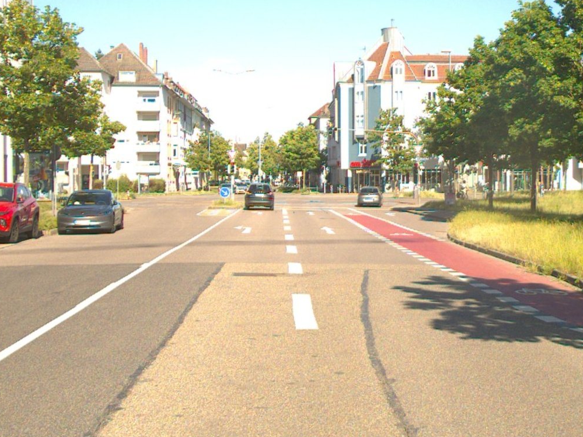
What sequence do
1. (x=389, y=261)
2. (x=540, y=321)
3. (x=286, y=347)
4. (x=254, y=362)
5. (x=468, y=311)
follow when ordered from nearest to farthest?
(x=254, y=362) < (x=286, y=347) < (x=540, y=321) < (x=468, y=311) < (x=389, y=261)

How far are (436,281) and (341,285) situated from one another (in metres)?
1.64

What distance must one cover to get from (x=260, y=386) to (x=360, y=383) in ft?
2.59

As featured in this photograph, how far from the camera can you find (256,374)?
781 cm

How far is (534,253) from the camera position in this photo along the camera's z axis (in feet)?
63.8

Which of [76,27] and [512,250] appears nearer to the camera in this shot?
[512,250]

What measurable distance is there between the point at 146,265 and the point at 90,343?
9186 millimetres

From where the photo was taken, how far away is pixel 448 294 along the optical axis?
13.6m

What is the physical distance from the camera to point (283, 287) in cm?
1438

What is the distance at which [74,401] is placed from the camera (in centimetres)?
705

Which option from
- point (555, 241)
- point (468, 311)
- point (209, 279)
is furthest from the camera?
point (555, 241)

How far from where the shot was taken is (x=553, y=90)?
34.3 m

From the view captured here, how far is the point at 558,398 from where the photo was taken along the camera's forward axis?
6788mm

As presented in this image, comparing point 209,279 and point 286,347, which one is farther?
point 209,279

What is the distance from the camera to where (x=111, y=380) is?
7688 mm

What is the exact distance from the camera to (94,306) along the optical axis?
1243 centimetres

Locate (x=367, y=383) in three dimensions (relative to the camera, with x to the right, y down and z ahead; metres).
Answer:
(0.60, 1.24, 7.44)

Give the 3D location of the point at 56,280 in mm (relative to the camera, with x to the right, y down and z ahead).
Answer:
(-3852, 971, 16032)

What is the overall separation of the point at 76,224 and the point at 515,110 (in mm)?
17405

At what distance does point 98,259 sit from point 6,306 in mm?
7905

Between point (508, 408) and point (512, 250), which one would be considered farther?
point (512, 250)

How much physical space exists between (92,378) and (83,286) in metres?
7.35

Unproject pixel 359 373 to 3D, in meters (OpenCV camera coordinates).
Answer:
(0.56, 1.22, 7.79)
